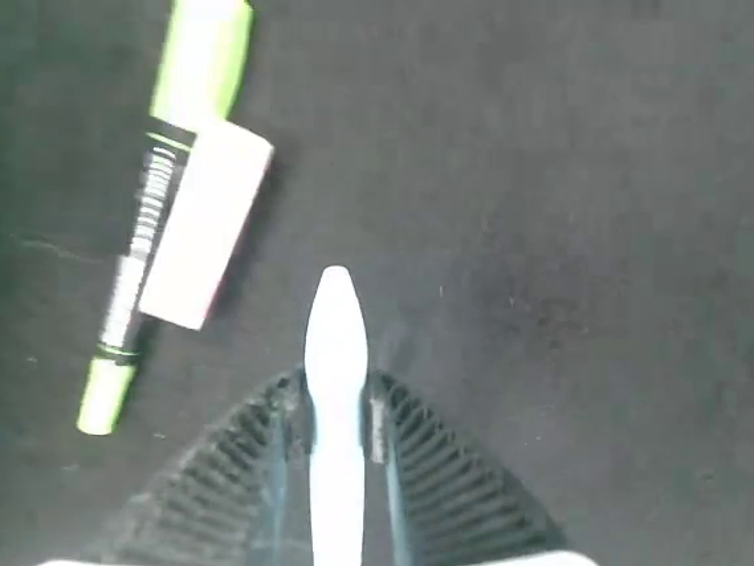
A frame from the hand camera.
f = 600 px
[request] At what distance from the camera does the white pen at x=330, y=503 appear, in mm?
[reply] It's about 136 mm away.
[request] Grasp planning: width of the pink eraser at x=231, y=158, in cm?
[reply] Best guess: 2.1 cm.
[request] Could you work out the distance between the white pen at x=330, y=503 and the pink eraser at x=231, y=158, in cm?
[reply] 10.1 cm or so.
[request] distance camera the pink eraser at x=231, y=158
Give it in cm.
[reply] That's 17.5 cm.
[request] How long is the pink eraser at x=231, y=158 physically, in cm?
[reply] About 6.2 cm.
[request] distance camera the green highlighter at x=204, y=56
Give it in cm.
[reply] The camera is 17.0 cm from the green highlighter at x=204, y=56.
